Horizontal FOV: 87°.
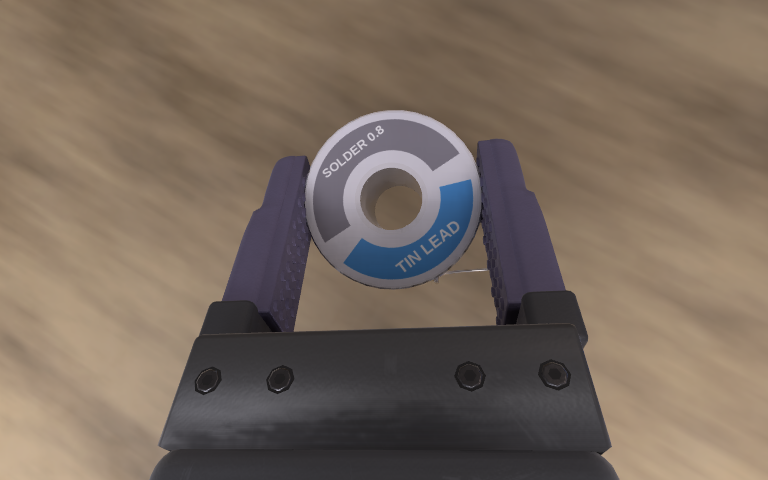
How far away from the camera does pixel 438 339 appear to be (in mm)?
69

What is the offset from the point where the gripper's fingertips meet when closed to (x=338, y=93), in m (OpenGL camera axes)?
(-0.031, 0.068, -0.122)

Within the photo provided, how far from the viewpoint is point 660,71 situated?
0.751ft

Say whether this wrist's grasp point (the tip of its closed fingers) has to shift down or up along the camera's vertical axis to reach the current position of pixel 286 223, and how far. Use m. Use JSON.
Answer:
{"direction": "down", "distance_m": 0.018}

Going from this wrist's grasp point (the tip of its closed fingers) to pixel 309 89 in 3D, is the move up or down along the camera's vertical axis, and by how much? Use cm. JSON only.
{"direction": "up", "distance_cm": 7.1}

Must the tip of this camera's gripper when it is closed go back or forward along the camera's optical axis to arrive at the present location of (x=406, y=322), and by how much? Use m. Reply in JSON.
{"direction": "forward", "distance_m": 0.110}

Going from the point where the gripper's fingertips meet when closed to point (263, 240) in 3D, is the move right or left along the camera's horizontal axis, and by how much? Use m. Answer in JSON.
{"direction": "left", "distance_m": 0.033}

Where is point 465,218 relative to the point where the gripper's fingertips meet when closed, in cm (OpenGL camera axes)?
(2.0, -1.7, 1.5)

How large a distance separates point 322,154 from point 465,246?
4.9 centimetres

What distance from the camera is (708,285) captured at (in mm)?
221

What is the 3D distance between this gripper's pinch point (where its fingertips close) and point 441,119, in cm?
12.8

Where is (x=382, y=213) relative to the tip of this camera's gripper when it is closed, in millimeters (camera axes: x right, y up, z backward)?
(-4, -7, -115)

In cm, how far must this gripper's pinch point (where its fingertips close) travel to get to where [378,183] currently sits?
0.7

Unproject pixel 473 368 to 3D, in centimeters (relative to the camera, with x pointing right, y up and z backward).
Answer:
(1.4, -2.1, -6.5)

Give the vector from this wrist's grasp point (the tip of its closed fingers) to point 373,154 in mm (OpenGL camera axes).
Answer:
(-6, 2, 11)

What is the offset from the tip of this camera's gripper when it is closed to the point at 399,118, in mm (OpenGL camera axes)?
(2, 12, 12)

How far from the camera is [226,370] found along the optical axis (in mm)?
71

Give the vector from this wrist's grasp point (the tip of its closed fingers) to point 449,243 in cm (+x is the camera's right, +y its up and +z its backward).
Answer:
(1.6, -2.4, 1.5)

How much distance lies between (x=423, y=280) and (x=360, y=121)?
4.9 cm

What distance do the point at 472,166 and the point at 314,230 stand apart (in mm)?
49
